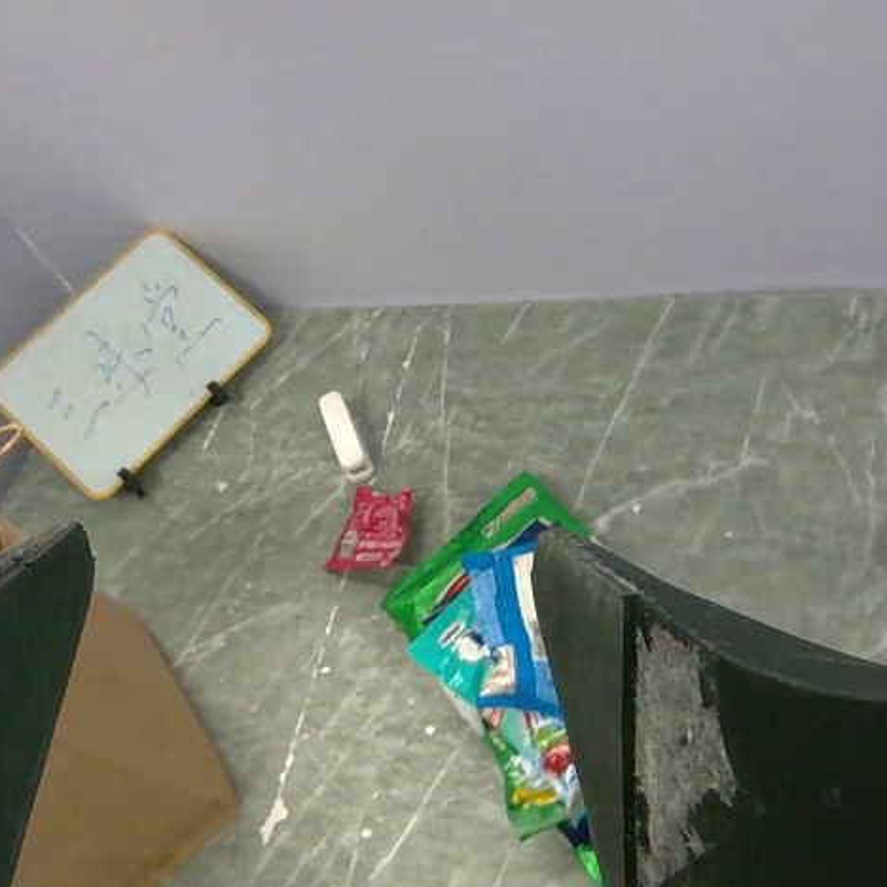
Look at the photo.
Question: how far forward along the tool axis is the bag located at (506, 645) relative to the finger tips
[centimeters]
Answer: ~13.7 cm

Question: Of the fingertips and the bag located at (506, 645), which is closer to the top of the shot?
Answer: the fingertips

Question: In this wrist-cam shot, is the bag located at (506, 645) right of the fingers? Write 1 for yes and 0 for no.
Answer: 1

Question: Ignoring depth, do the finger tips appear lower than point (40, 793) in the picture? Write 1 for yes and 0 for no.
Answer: 0

